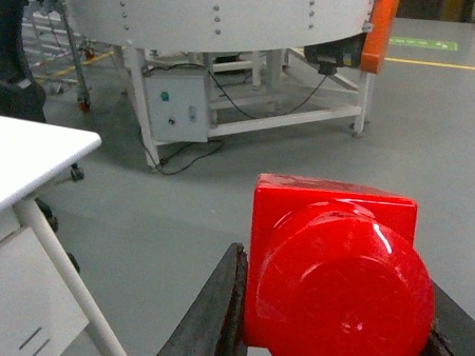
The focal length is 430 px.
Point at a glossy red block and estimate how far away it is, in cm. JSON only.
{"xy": [341, 292], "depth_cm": 6.3}
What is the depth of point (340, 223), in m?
0.070
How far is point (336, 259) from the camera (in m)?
0.064
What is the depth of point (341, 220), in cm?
7.2
